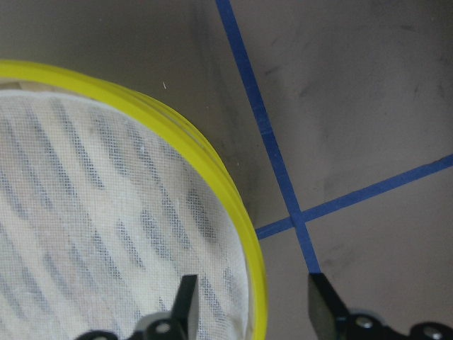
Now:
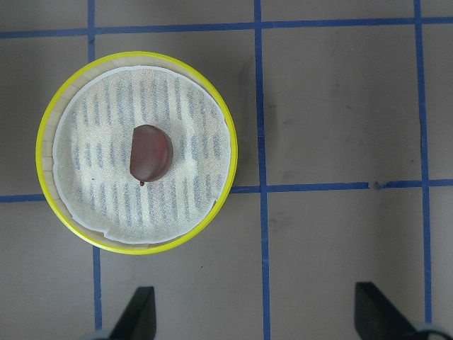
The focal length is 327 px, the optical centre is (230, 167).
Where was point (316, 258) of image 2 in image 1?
[409, 293]
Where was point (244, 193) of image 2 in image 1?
[268, 235]
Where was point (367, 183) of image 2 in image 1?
out of view
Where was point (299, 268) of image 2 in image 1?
[387, 315]
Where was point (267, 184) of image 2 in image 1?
[302, 209]
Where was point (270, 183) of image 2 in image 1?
[306, 205]
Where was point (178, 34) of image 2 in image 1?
out of view
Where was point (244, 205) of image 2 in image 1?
[274, 255]
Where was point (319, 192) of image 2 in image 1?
[391, 192]
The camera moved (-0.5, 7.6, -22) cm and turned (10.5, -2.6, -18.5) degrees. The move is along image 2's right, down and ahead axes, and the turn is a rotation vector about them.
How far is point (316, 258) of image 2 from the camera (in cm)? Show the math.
Match in image 1: (409, 293)
Lens distortion: small
With the camera's turn undone = (409, 293) rotated by (-10.5, 2.6, 18.5) degrees = (383, 434)
Disparity in y = 434 - 258 = 176 px
Pixels from centre = 434 - 167 = 267 px
Depth = (focal length * move down - pixels from centre * move ahead) / disparity = (327 * 7.6 - 267 * (-22)) / 176 = (2485.2 - (-5874)) / 176 = 8359.2 / 176 = 47.5 cm
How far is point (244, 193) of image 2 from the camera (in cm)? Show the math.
Match in image 1: (268, 235)
Lens distortion: small
With the camera's turn undone = (268, 235) rotated by (-10.5, 2.6, 18.5) degrees = (250, 312)
Disparity in y = 312 - 193 = 119 px
Pixels from centre = 312 - 167 = 145 px
Depth = (focal length * move down - pixels from centre * move ahead) / disparity = (327 * 7.6 - 145 * (-22)) / 119 = (2485.2 - (-3190)) / 119 = 5675.2 / 119 = 47.7 cm
